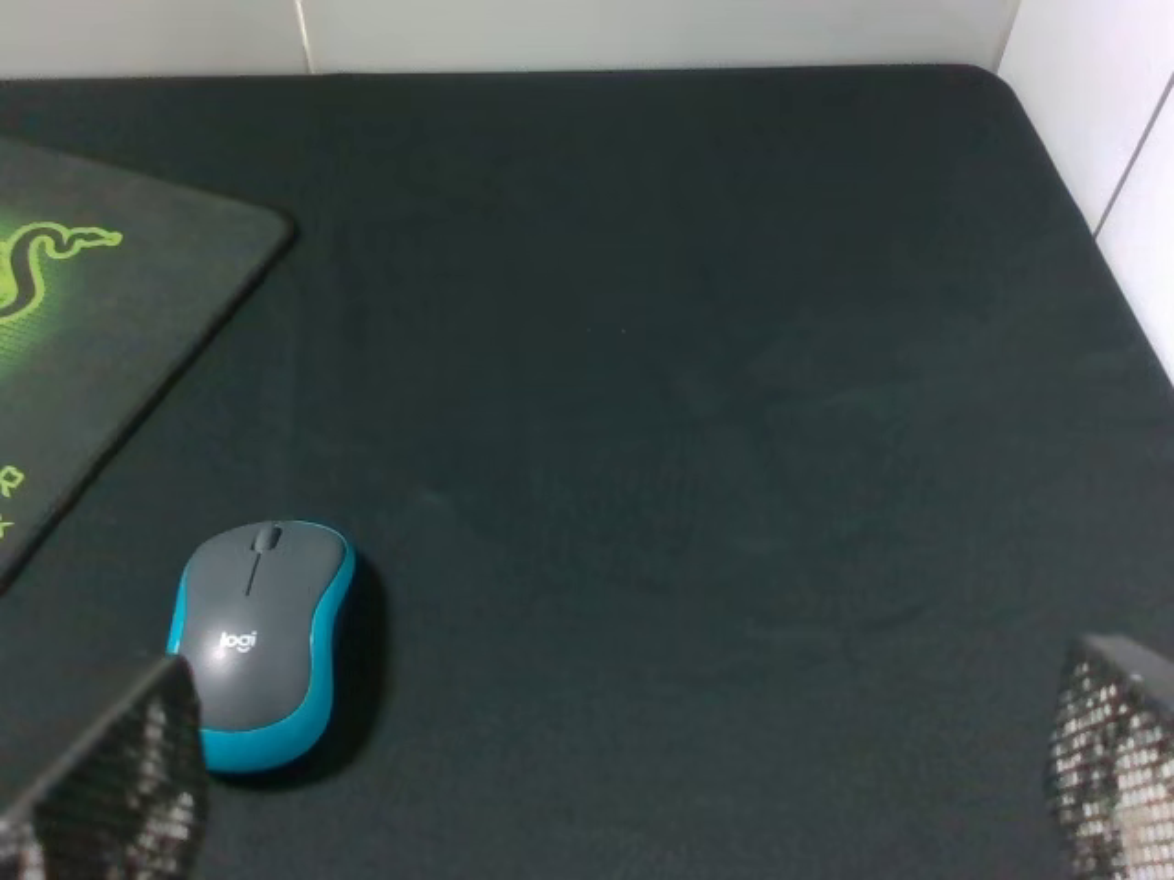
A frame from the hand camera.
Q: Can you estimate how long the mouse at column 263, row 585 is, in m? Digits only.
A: 0.087
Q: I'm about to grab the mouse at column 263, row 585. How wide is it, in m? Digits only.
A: 0.053
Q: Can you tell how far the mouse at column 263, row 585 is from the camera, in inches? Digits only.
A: 14.9
